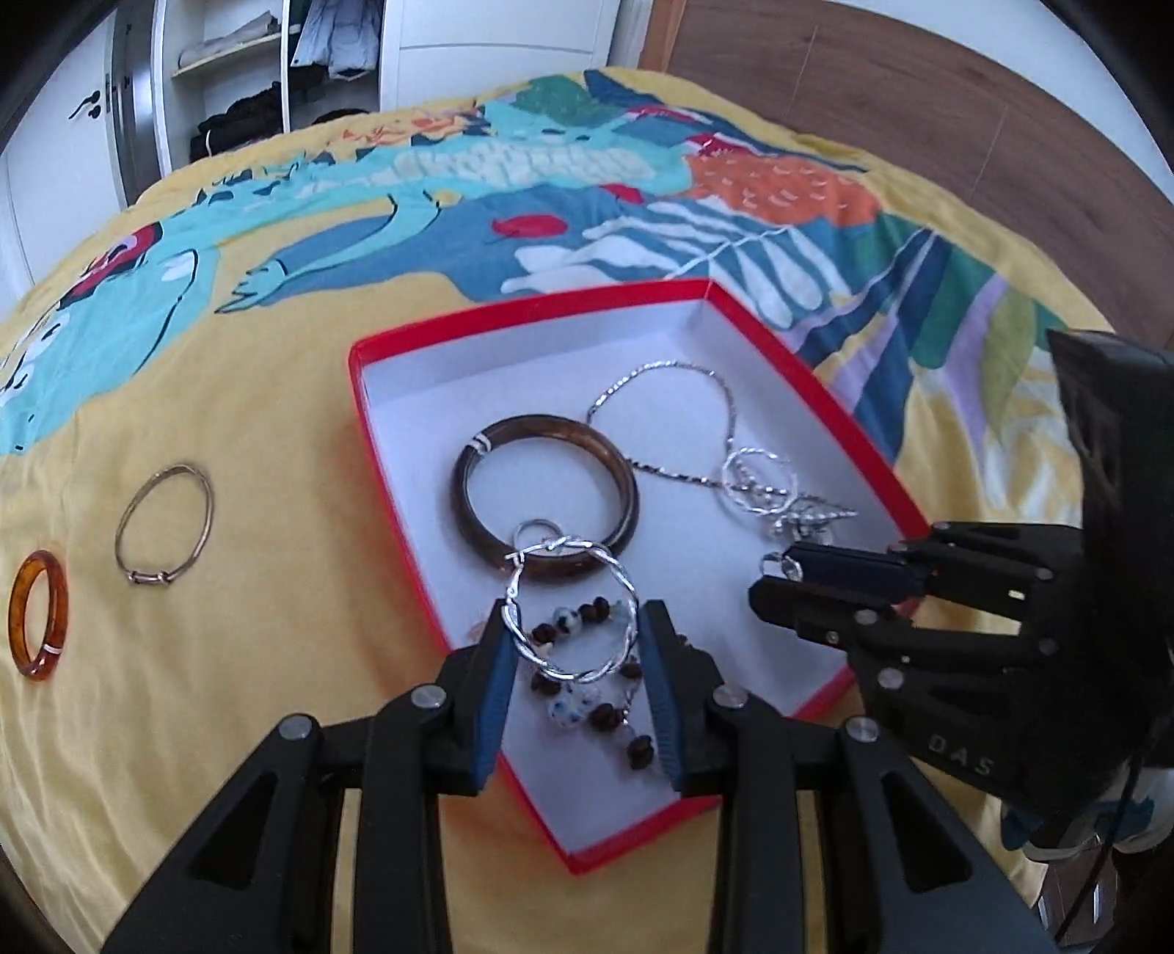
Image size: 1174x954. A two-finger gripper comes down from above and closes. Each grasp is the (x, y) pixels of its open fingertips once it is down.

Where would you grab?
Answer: [[586, 892], [611, 778]]

